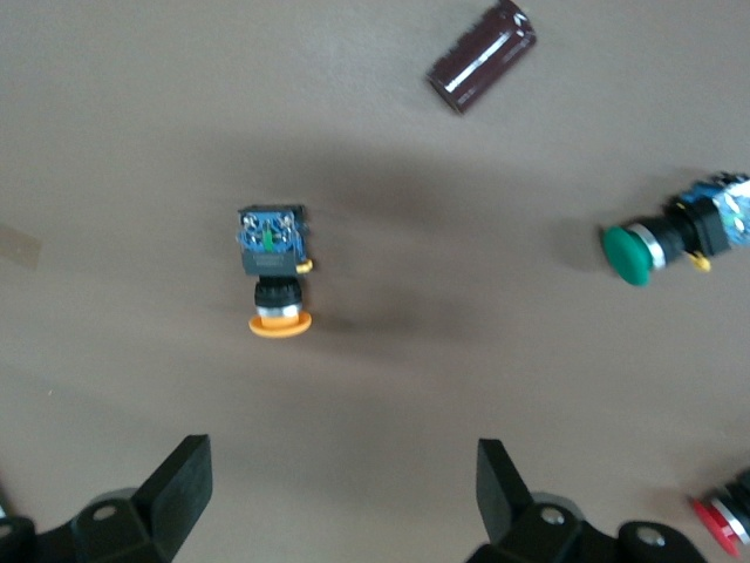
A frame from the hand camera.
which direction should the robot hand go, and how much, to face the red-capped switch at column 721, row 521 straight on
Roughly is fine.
Right 26 centimetres, down 13 centimetres.
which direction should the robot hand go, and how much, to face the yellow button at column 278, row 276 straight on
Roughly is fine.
Left 5 centimetres, up 5 centimetres.
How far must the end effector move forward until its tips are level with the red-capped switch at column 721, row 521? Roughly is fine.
14 centimetres.
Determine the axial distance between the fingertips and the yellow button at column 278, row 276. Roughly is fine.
11 centimetres.
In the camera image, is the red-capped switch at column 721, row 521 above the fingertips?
No.
